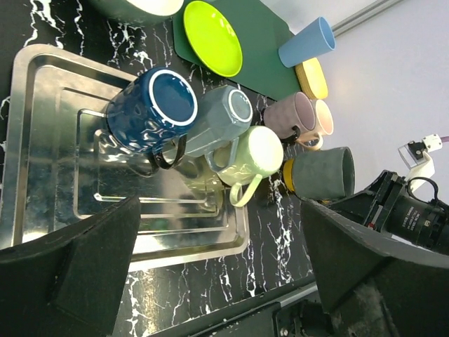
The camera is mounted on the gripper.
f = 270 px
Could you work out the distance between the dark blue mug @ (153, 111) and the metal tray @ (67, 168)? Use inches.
4.5

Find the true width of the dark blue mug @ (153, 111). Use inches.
3.7

